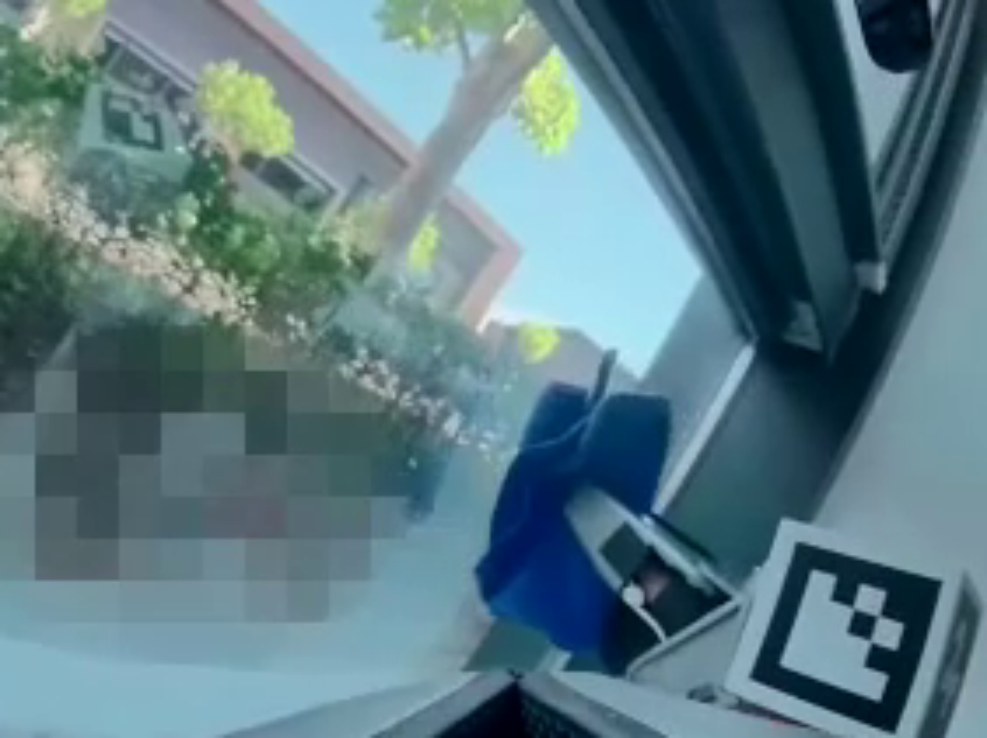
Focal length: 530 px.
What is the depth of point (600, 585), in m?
0.255
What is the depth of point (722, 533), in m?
0.455
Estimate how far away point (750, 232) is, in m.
0.362
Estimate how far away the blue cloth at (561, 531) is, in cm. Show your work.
True size ≈ 12.9 cm
Endpoints: (527, 623), (614, 394)
Apparent size = √((614 − 527)² + (623 − 394)²) = 245 px
Depth = focal length × true size ÷ apparent size = 530 × 12.9 ÷ 245 = 27.9 cm
